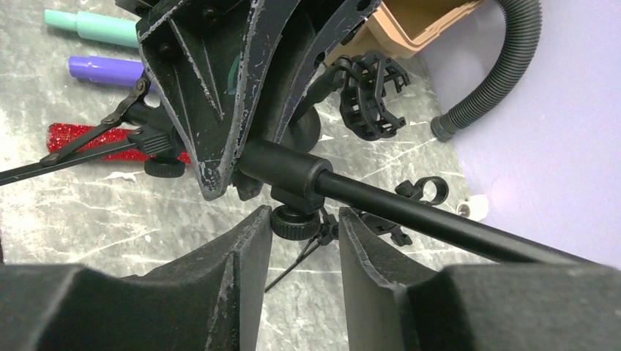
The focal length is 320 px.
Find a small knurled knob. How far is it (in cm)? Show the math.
Location: (296, 226)
Opposite edges: (291, 239), (297, 212)
Apparent size = √((297 - 291)² + (239 - 212)²) = 28 px
Physical size ≈ 1.2 cm
Depth = focal length × physical size / apparent size = 320 × 1.2 / 28 = 13.7 cm
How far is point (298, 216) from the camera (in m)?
0.138
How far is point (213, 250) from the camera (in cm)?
9.2
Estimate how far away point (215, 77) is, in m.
0.143
